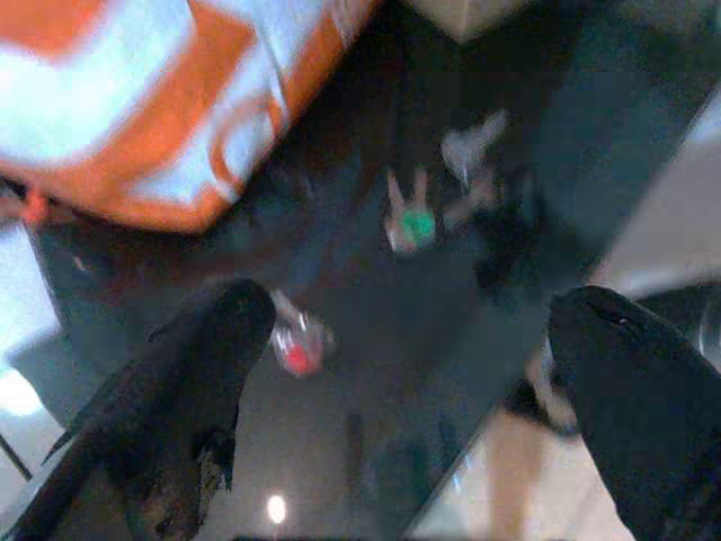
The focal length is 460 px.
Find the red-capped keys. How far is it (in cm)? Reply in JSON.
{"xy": [295, 344], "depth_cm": 25.1}
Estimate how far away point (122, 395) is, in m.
0.062
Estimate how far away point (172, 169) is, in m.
0.241
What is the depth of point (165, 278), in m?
0.281
